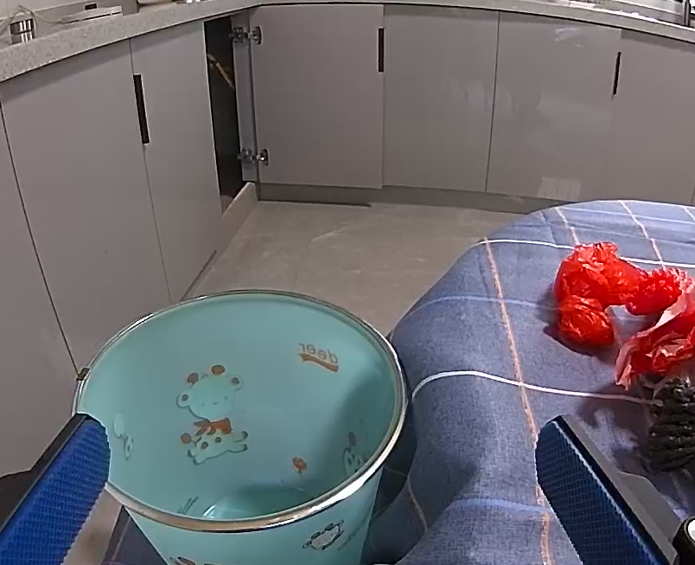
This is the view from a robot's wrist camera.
### please estimate depth for pixel <102, 113>
[millimeters] Roughly is fine. Leave out the unit.
859

### please estimate depth for pixel <512, 7>
[millimeters] Roughly is fine. Leave out the unit.
1492

### please estimate depth for pixel <68, 527>
[millimeters] Roughly is fine. Leave out the unit.
82

